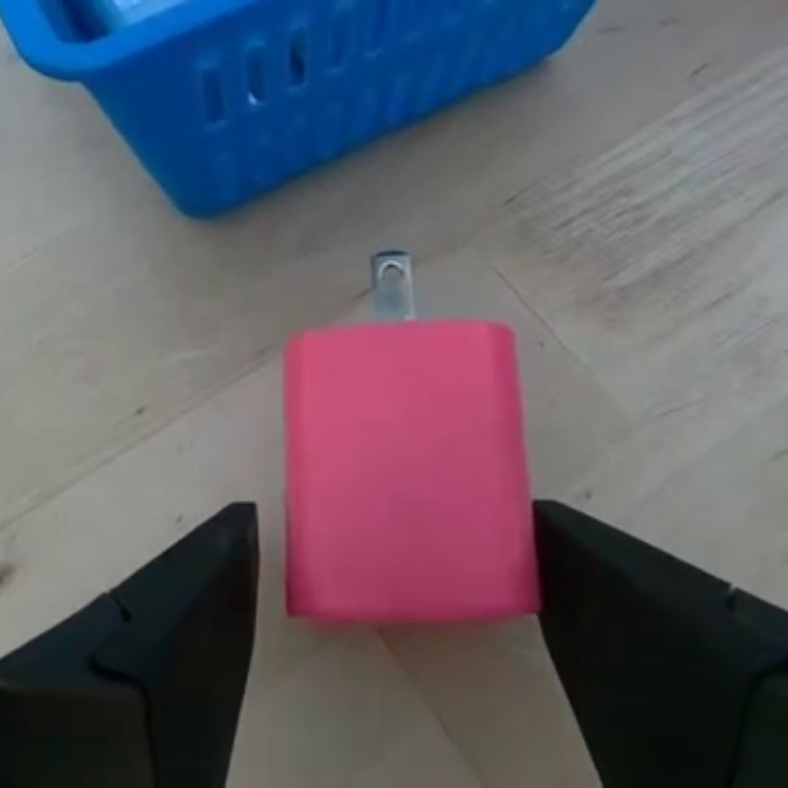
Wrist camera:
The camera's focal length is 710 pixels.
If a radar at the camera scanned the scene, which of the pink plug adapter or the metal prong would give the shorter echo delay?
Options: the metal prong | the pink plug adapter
the pink plug adapter
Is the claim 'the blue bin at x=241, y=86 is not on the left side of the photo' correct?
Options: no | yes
no
